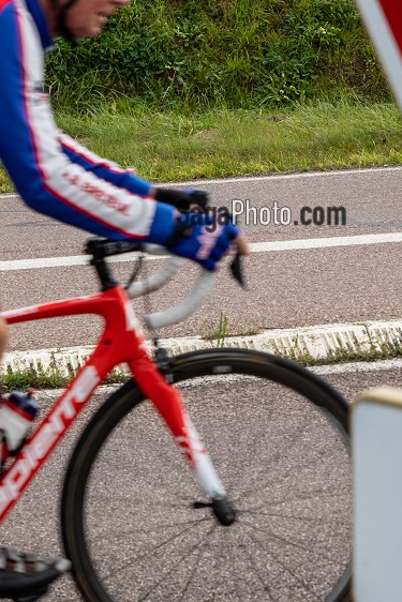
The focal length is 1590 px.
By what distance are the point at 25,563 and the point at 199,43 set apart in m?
12.9

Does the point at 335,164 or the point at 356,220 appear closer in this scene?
the point at 356,220

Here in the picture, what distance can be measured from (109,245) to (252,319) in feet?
12.0

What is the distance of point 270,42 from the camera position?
16.6m

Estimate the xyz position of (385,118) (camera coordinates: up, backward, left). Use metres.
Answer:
(1.64, -14.18, -1.65)

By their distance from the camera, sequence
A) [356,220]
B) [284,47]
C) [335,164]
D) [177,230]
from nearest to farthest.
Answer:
[177,230] → [356,220] → [335,164] → [284,47]

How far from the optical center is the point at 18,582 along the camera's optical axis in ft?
13.4

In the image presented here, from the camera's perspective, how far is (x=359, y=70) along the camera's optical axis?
1650 cm

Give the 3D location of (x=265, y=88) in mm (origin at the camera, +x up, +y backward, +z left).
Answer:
(2177, -16190, -657)

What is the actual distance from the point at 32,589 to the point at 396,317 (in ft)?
12.5

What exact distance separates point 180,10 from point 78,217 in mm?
13464

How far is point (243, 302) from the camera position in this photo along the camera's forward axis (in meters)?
8.07

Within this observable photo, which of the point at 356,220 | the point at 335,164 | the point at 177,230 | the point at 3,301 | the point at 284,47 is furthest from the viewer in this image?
the point at 284,47

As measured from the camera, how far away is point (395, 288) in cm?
819

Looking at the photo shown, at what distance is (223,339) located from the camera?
7.19 metres

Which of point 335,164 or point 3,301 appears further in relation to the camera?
point 335,164

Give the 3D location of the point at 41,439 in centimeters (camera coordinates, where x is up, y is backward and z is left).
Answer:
(-35, -413, 41)

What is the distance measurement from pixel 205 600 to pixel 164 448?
51 cm

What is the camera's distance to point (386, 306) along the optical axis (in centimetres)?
784

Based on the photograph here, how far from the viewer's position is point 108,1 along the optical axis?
394 centimetres

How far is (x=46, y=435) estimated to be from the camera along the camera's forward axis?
13.6 feet

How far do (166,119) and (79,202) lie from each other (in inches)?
427

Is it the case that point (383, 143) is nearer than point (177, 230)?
No
